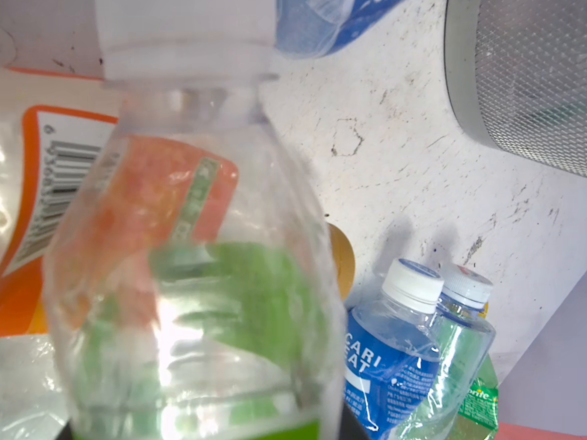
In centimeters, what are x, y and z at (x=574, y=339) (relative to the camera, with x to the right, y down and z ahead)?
(42.1, 16.6, 66.4)

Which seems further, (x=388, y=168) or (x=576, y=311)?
(x=576, y=311)

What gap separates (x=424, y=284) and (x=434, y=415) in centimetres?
11.1

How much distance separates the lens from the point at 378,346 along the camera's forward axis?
0.232m

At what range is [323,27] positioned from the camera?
3.73 inches

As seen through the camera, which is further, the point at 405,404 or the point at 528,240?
the point at 528,240

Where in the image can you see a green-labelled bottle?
[197, 283]

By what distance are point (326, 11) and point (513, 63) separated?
0.485 ft

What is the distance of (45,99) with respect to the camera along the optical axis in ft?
0.217

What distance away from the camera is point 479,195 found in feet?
1.046

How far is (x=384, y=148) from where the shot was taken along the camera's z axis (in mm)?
216

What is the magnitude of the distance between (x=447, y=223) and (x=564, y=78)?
13.4 centimetres

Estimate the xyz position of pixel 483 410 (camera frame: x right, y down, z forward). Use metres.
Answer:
(0.139, 0.133, 0.316)

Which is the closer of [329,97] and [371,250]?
[329,97]

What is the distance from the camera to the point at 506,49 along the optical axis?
194mm

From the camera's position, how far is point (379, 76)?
190mm

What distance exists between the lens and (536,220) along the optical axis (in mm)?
421

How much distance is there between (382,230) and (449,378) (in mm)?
113
